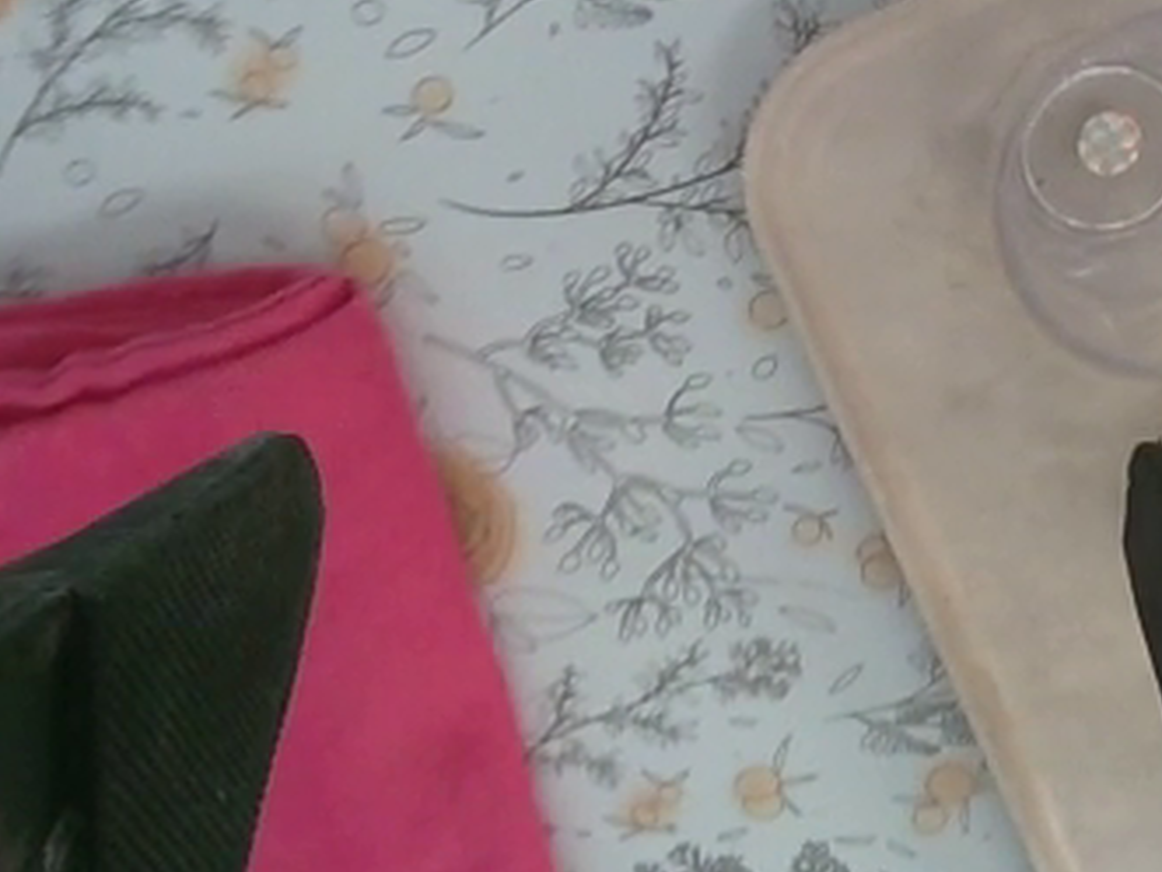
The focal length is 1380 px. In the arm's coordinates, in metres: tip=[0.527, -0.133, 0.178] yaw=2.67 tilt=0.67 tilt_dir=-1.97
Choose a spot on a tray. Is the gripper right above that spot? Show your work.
Tray: pixel (929, 362)
Going straight down, the gripper lands at: (766, 233)
Offset right in the picture ≈ 0.036 m
Offset up in the picture ≈ -0.030 m
Picture right, in the arm's axes = (cos(yaw), sin(yaw)) = (cos(2.67), sin(2.67)) = (-0.891, 0.454)
Picture up, in the arm's axes = (-sin(yaw), cos(yaw)) = (-0.454, -0.891)
Move = offset right · picture right + offset up · picture up = 0.036 · (-0.891, 0.454) + (-0.030) · (-0.454, -0.891) = (-0.018, 0.043) m
Target = tip + move = (0.527, -0.133) + (-0.018, 0.043) = (0.509, -0.090) m
Length of the move = √((-0.018)² + 0.043²) = 0.047 m
Lined up (within 0.02 m)? 0.047 ≥ 0.02, so no
